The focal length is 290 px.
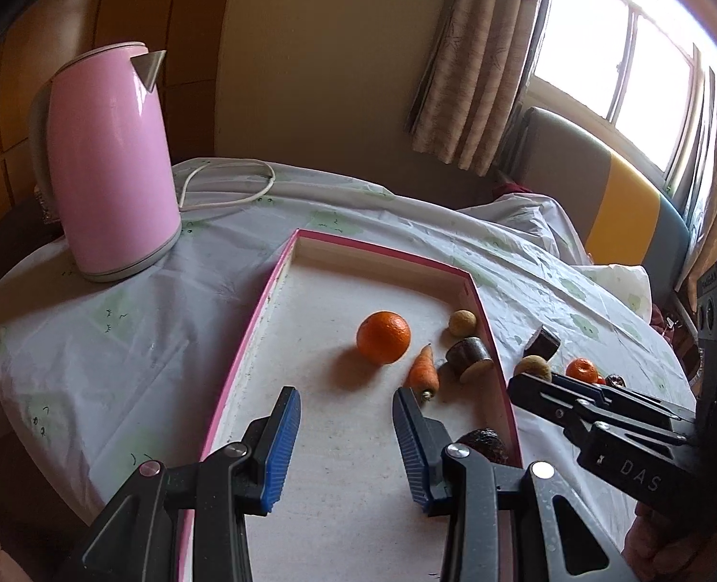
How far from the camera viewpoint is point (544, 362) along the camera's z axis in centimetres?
15.9

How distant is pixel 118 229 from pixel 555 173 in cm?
121.9

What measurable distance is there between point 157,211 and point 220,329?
0.498 feet

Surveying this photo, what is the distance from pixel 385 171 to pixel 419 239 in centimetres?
101.7

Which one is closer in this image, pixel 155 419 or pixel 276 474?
pixel 276 474

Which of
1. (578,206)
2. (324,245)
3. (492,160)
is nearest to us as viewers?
(324,245)

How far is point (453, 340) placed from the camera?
0.256m

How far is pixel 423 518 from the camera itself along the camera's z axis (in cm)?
13.4

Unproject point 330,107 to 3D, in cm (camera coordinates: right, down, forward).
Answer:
(-11.9, -84.3, 115.0)

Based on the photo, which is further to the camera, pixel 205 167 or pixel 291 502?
pixel 205 167

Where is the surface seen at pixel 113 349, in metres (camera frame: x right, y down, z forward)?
(-0.198, 0.043, 0.172)

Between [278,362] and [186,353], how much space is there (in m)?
0.072

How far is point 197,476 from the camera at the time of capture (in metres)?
0.062

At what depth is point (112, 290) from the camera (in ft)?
0.714

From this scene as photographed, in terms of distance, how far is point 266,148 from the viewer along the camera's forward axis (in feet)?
4.436

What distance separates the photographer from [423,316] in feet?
0.886

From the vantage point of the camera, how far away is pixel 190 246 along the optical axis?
11.30 inches
